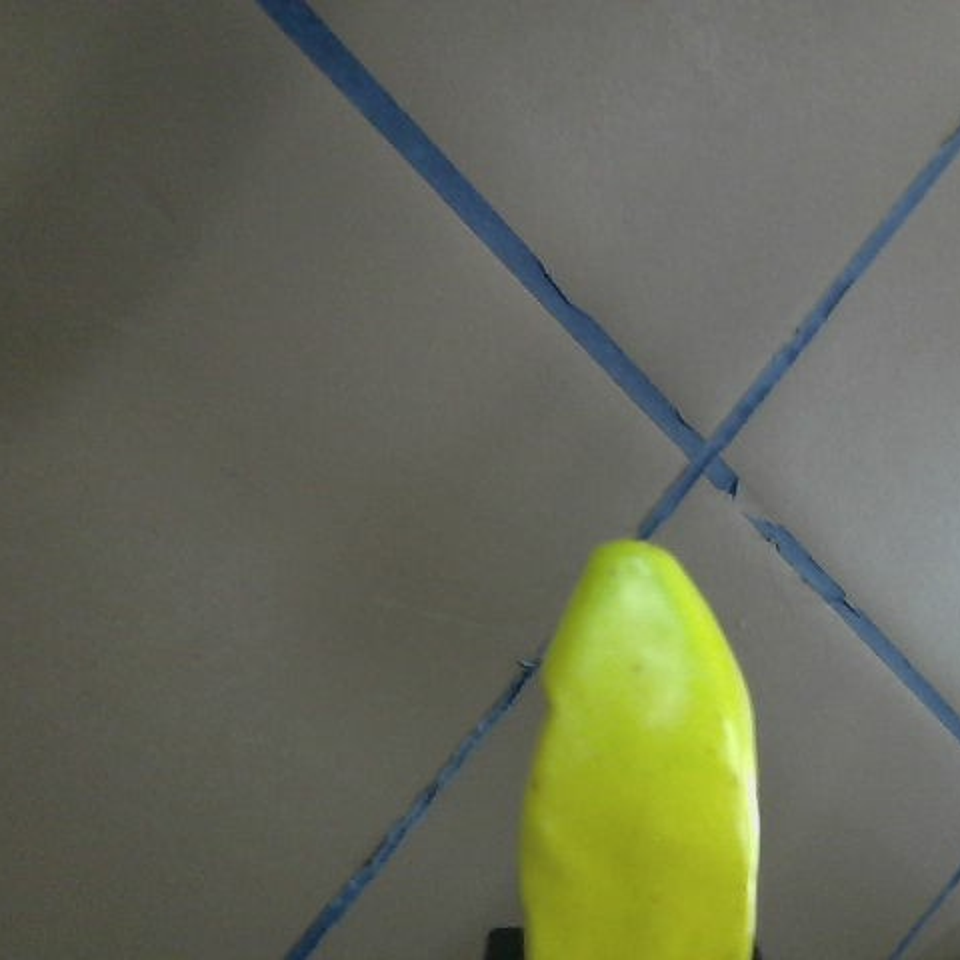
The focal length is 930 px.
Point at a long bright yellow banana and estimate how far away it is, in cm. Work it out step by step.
Position in the image: (643, 821)
Edges: (536, 750), (752, 750)
Size in the image = 752 - 536 = 216 px
True size ≈ 3.1 cm
Depth = focal length × true size / size in the image = 930 × 3.1 / 216 = 13.3 cm
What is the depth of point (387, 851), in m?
0.38
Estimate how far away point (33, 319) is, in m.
0.26
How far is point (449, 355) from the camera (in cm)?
31.6
